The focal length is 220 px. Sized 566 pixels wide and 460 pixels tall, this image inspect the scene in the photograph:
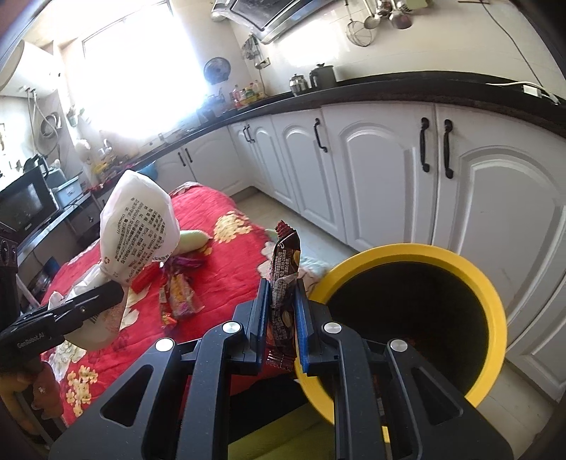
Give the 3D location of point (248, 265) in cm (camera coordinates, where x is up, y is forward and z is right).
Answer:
(-4.2, 27.5, -4.3)

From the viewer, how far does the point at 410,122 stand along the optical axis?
37.3 centimetres

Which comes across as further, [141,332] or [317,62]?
[317,62]

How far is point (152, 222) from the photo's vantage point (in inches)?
5.85

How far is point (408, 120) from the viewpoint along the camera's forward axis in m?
0.375

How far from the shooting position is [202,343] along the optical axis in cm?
6.7

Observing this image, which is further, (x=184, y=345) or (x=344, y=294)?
(x=344, y=294)

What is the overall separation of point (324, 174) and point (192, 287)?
686 millimetres

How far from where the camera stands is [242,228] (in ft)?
1.127

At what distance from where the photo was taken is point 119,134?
1.557 metres

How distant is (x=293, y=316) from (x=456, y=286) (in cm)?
27.7

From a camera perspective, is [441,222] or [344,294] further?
[441,222]

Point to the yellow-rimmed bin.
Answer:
(495, 304)

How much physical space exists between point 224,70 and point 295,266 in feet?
8.001

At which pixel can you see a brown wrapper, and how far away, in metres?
[284,283], 0.111 metres

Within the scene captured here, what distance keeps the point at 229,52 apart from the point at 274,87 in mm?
777

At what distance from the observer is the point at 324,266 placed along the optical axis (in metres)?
0.298

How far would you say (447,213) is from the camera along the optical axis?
40.0 centimetres

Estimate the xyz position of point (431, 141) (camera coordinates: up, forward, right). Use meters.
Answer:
(0.194, 0.351, 0.320)
